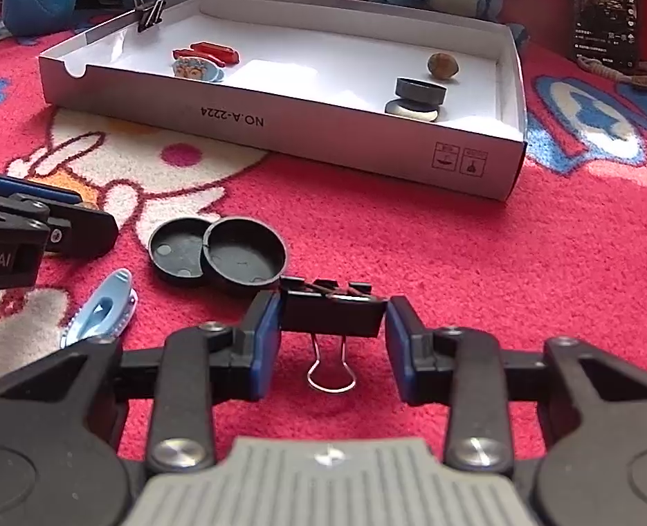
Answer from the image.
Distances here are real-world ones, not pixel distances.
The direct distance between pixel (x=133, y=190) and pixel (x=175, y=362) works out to 18 cm.
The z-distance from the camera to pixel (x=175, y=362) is 8 cm.
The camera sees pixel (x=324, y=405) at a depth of 16 cm.
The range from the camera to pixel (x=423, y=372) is 10 cm.
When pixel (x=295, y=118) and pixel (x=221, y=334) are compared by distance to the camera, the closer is pixel (x=221, y=334).
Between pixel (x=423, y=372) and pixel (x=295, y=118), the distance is 19 cm.
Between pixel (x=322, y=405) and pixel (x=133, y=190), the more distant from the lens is pixel (x=133, y=190).
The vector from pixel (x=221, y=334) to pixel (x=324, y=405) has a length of 7 cm.
